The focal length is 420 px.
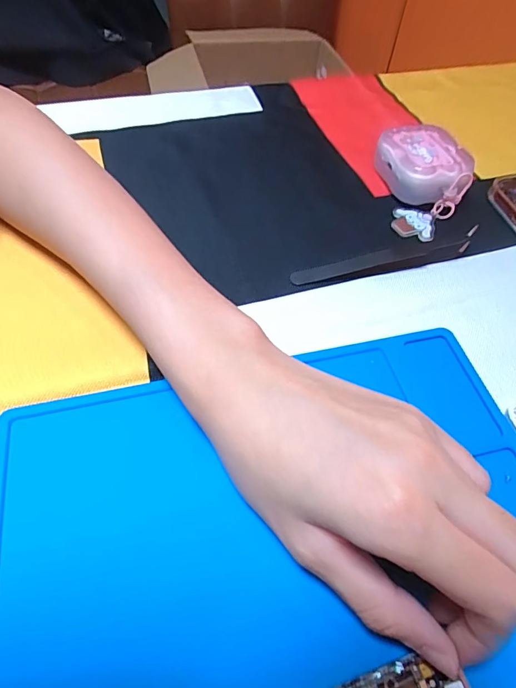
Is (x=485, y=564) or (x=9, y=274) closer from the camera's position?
(x=485, y=564)

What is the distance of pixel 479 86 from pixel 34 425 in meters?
0.47

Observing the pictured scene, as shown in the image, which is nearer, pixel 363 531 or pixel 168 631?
pixel 363 531

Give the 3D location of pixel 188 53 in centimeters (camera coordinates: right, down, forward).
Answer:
(-14.2, -59.1, 85.3)

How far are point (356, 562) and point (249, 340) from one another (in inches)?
3.56

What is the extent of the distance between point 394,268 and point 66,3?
119.8 centimetres

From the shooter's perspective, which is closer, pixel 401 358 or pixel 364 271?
pixel 401 358

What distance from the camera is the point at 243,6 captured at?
0.98 meters

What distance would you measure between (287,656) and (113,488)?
96 millimetres

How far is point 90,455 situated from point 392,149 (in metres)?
0.27

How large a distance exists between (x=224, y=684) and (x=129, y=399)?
117 millimetres

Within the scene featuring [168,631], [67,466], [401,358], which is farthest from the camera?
[401,358]

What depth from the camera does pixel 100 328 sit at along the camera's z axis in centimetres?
22.4

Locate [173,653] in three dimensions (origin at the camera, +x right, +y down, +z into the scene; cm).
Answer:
(-3.0, 11.1, 15.1)

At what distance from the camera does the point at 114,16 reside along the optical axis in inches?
41.90

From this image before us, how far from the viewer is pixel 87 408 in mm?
195

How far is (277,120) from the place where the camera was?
34.5 cm

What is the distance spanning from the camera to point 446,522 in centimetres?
12.3

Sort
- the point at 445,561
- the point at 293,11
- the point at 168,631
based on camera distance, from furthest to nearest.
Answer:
the point at 293,11, the point at 168,631, the point at 445,561

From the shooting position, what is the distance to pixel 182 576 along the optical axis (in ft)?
0.55

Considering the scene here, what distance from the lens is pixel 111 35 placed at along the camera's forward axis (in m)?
1.07

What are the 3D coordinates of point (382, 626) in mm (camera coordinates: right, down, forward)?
(41, 93, 138)

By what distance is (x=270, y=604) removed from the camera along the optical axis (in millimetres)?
158
